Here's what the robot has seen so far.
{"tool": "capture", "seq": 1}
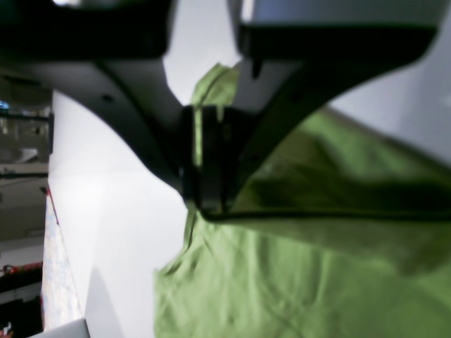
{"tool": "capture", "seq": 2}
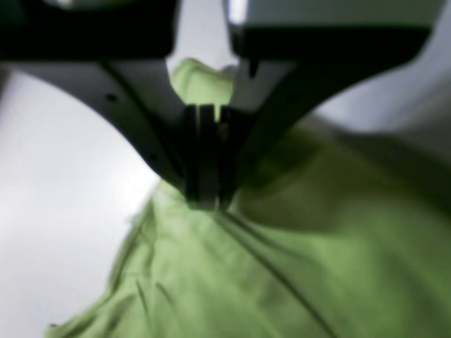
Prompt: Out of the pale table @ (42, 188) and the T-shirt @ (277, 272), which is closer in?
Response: The T-shirt.

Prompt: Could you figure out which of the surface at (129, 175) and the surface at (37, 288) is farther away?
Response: The surface at (37, 288).

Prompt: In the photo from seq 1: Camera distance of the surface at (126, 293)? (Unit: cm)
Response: 39.2 cm.

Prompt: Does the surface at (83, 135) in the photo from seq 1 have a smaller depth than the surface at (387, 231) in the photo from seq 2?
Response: No.

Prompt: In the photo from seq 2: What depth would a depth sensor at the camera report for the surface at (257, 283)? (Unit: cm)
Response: 11.5 cm.

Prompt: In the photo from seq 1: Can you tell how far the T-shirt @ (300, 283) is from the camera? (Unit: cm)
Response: 15.6 cm.

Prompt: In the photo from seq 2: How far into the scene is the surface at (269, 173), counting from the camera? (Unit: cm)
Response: 12.3 cm.

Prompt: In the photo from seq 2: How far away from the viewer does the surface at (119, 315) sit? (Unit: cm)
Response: 16.0 cm.

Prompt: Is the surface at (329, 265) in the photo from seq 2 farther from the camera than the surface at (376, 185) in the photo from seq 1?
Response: No.

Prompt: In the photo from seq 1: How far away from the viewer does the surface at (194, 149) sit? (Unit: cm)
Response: 9.4 cm.

